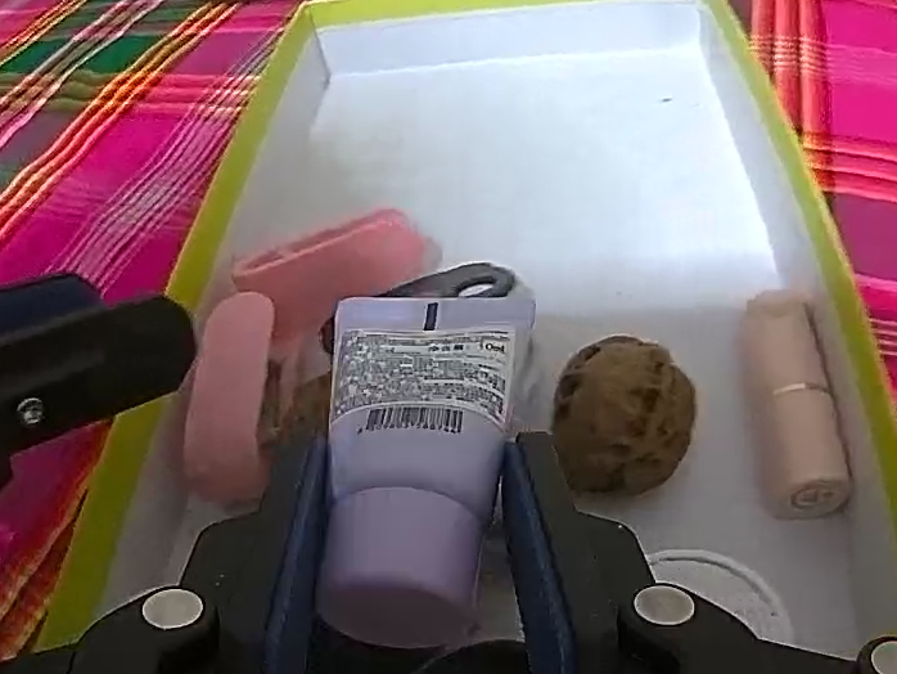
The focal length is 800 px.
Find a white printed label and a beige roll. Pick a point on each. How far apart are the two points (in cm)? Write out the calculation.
White printed label: at (381, 368), depth ~ 13.1 cm
Beige roll: at (801, 454), depth ~ 13.8 cm
Difference across the image ~ 8.3 cm
Depth difference = 13.8 - 13.1 = 0.7 cm
Total distance = sqrt(difference across the image**2 + depth difference**2) = sqrt(8.3**2 + 0.7**2) = 8.3 cm
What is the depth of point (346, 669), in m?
0.12
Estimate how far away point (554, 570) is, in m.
0.09
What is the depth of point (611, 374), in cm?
14.7
